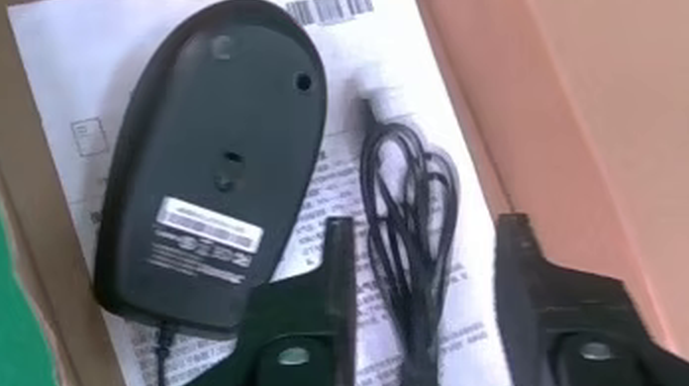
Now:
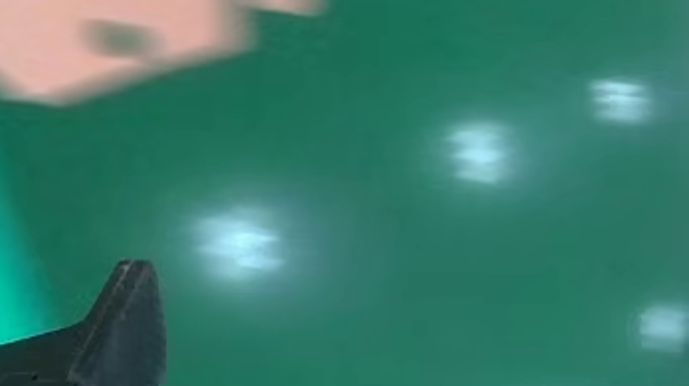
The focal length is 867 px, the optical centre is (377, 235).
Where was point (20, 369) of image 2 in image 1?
on the gripper
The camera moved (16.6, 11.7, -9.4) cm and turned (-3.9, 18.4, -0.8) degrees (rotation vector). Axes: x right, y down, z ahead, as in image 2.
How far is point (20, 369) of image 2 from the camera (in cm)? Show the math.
Match in image 1: it moves with the camera, so can't triangulate
Estimated depth ≈ 11.5 cm
